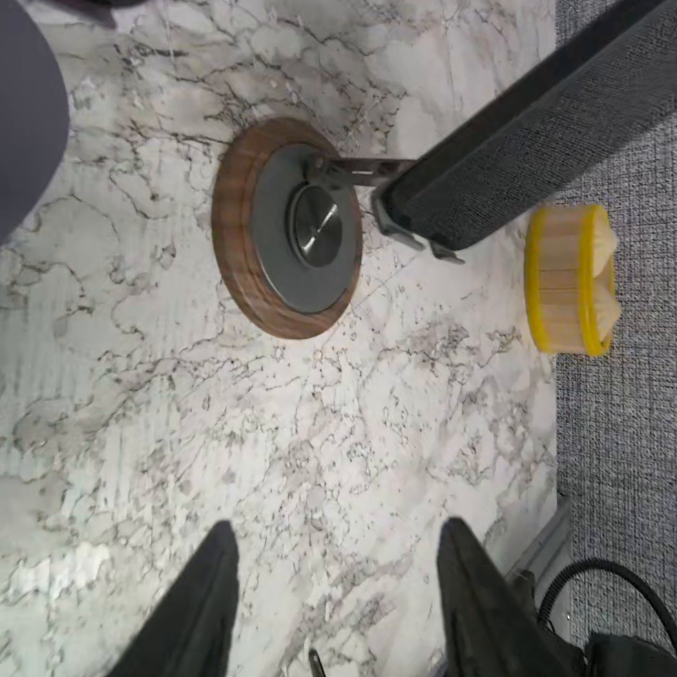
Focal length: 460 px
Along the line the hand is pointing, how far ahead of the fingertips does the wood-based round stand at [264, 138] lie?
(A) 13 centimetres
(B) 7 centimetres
(A)
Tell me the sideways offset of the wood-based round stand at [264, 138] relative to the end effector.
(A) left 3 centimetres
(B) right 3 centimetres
(A)
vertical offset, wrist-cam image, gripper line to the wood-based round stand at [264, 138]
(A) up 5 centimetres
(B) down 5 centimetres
(A)
